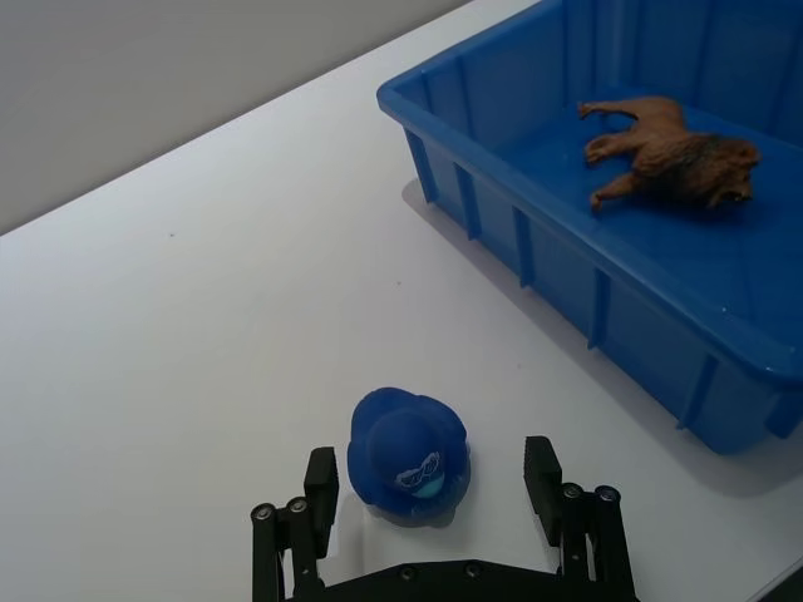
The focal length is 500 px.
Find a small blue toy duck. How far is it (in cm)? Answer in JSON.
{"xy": [408, 453], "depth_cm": 15.3}
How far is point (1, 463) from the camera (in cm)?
24.4
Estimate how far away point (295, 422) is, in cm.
21.8
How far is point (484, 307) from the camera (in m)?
0.236
